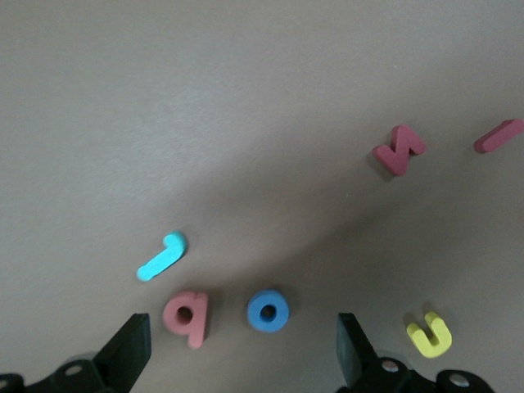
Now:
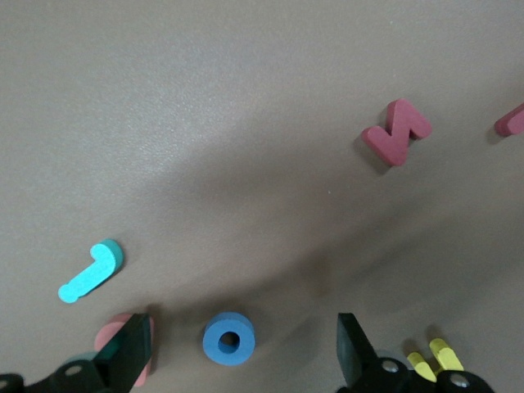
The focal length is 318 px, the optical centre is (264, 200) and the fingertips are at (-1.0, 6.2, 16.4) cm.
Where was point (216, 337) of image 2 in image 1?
[258, 309]
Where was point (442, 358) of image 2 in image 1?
[434, 327]
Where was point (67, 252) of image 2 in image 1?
[144, 241]
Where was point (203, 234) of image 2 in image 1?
[248, 227]
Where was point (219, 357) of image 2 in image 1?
[260, 325]
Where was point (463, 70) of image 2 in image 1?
[450, 102]
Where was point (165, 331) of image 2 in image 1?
[218, 304]
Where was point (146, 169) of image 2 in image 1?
[199, 175]
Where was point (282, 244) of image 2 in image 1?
[310, 236]
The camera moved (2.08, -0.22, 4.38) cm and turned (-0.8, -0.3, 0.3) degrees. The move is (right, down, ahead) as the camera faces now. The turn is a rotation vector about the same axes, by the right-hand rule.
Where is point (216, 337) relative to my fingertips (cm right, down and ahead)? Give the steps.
In image 1: (258, 309)
Lens distortion: small
With the camera's turn undone = (258, 309) rotated by (0.8, 0.3, -0.3) degrees = (260, 304)
Shift in x = 260 - 216 = 44 px
Pixels from centre = 260 - 264 = -4 px
Depth = (focal length * move right - pixels from centre * move ahead) / shift = (318 * 2.08 - (-4) * 4.38) / 44 = (661.44 - (-17.52)) / 44 = 678.96 / 44 = 15.4 cm
Right of the camera = (x - centre x) * depth / focal length = (216 - 264) * 15.4 / 318 = -2.3 cm
Down from the camera = (y - centre y) * depth / focal length = (337 - 200) * 15.4 / 318 = 6.6 cm
Offset = (right, down, depth) - fingertips = (-2.3, 6.6, 15.4) - (-1.0, 6.2, 16.4) = (-1.3, 0.4, -1.0) cm
If I closed now, would that point be between the fingertips? yes
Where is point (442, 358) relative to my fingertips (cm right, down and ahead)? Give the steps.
In image 1: (434, 327)
Lens distortion: small
With the camera's turn undone = (434, 327) rotated by (0.8, 0.3, -0.3) degrees = (436, 321)
Shift in y = 321 - 358 = -37 px
Pixels from centre = 321 - 200 = 121 px
Depth = (focal length * move down - pixels from centre * move ahead) / shift = (318 * (-0.22) - 121 * 4.38) / (-37) = (-69.96 - 529.98) / (-37) = -599.94 / (-37) = 16.2 cm
Right of the camera ≈ 9.2 cm
Down from the camera ≈ 8.2 cm
Offset = (right, down, depth) - fingertips = (9.2, 8.2, 16.2) - (-1.0, 6.2, 16.4) = (10.2, 2.0, -0.2) cm
If I closed now, would that point be between the fingertips? no
